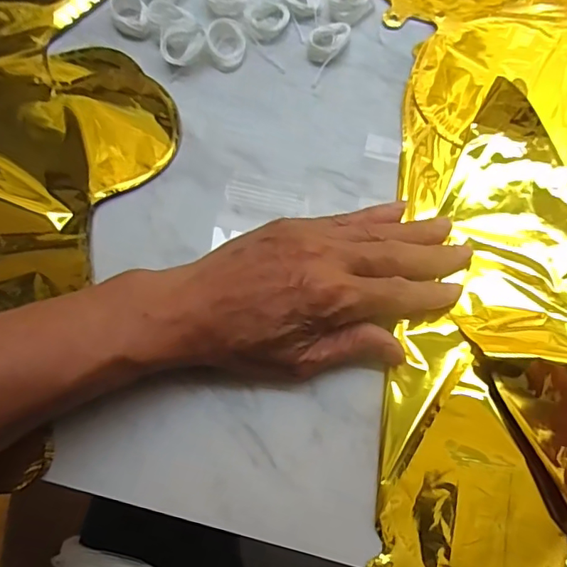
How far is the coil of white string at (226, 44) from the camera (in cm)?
35.3
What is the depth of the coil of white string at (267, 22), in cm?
35.9
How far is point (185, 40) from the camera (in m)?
0.34
